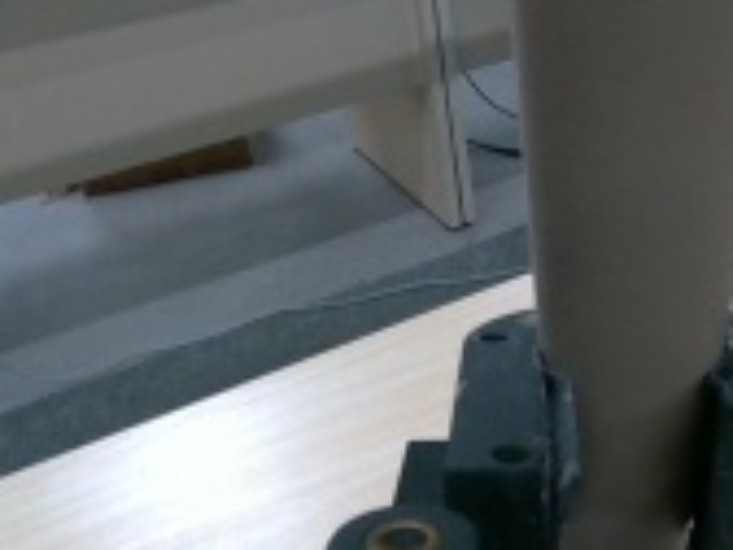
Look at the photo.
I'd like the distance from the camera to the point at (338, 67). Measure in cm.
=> 165.3 cm
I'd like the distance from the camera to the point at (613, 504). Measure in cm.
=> 10.0 cm
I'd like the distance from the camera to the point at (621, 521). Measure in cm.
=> 10.2 cm
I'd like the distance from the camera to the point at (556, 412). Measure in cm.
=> 8.9 cm
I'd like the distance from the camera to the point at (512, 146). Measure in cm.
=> 214.9 cm
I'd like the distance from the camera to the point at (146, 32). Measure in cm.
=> 151.3 cm
